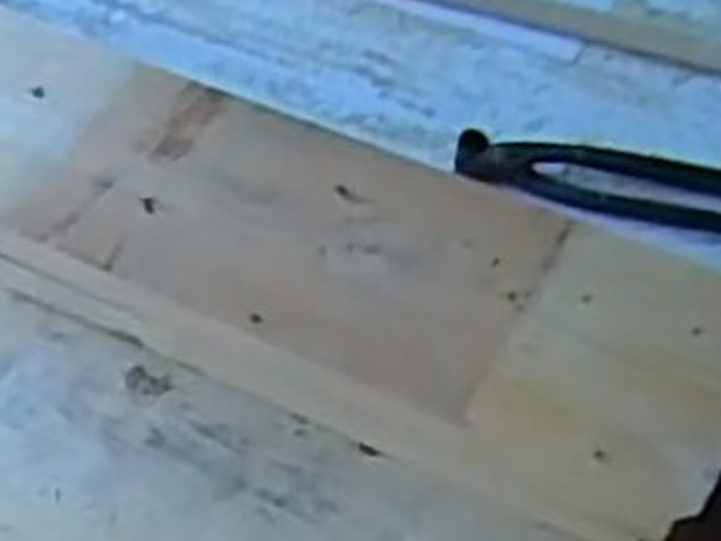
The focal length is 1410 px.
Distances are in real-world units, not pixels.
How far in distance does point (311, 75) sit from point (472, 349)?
0.363 meters

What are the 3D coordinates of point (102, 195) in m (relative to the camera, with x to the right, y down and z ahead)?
(-0.121, -0.036, 0.660)

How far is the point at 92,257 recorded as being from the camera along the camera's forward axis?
0.638 m

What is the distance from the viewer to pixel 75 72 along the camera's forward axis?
0.733 meters

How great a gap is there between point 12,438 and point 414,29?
0.458m

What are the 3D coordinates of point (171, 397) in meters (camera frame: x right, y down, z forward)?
(-0.086, 0.058, 0.642)

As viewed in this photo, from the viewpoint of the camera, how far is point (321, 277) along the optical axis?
63.9 centimetres

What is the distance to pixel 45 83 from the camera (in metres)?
0.722

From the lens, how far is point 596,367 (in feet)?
2.034

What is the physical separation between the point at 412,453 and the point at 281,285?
0.094m

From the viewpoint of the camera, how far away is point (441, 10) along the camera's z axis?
0.977m

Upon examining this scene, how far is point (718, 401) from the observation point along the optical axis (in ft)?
1.991

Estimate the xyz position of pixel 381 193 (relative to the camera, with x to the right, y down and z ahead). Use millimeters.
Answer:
(8, -36, 678)

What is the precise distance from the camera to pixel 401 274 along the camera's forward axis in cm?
64.2

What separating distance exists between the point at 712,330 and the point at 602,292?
47mm

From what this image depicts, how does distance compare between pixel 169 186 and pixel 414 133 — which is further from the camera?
pixel 414 133

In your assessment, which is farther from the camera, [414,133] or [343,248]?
[414,133]

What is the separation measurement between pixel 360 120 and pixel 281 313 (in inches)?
11.78

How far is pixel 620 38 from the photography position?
3.179ft

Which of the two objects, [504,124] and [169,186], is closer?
[169,186]

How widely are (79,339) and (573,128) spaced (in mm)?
368
